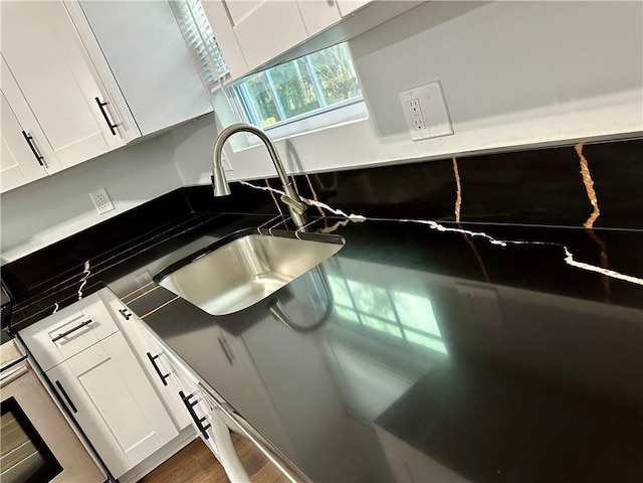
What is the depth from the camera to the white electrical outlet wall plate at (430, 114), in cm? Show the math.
Opposite edges: (418, 86), (433, 138)
True size across the view ≈ 12.6 cm
Size in pixels = √((433 - 418)² + (138 - 86)²) = 54 px
Focal length ≈ 460 px
Distance from the camera = focal length × true size / size in pixels = 460 × 12.6 / 54 = 107.3 cm
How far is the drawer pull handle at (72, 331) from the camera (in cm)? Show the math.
Opposite edges: (52, 341), (92, 319)
True size across the view ≈ 17.1 cm
Size in pixels = √((92 - 52)² + (341 - 319)²) = 46 px
Distance from the camera = focal length × true size / size in pixels = 460 × 17.1 / 46 = 171.0 cm
